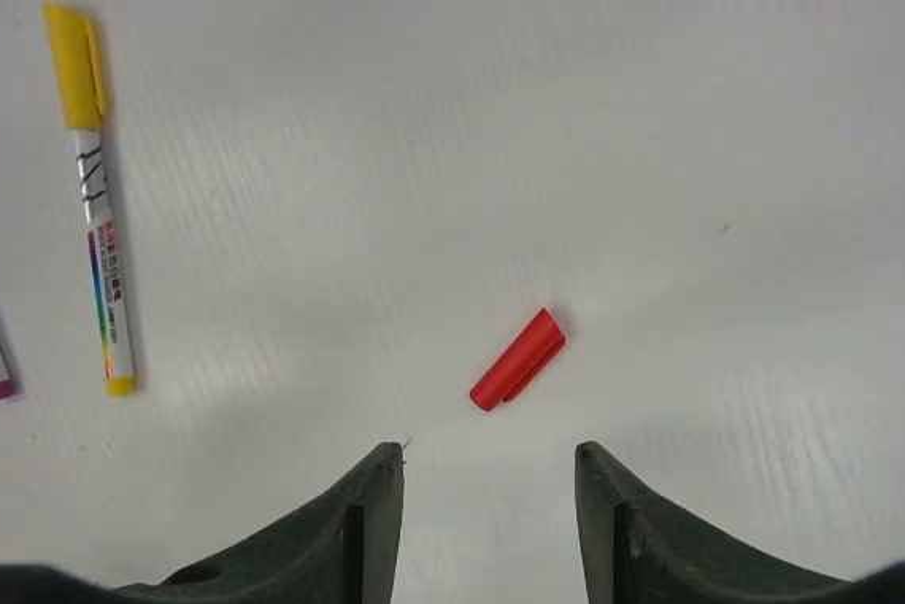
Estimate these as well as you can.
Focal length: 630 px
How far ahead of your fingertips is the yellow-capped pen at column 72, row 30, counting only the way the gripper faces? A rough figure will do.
154 mm
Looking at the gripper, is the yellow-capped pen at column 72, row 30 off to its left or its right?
Left
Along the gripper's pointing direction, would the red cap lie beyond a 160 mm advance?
No
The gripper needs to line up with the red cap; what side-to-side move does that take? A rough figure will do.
Right by 18 mm
